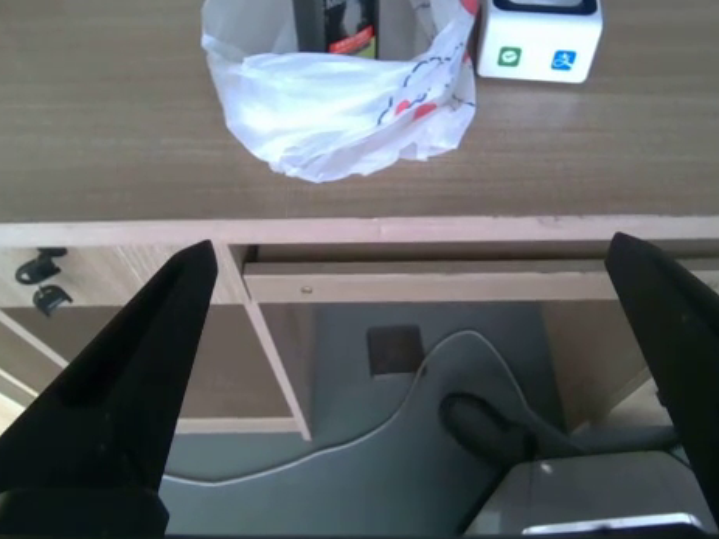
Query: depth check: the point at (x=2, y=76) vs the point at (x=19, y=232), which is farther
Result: the point at (x=2, y=76)
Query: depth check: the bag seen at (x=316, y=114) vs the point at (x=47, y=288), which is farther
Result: the point at (x=47, y=288)
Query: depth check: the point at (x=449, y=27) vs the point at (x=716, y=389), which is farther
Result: the point at (x=449, y=27)
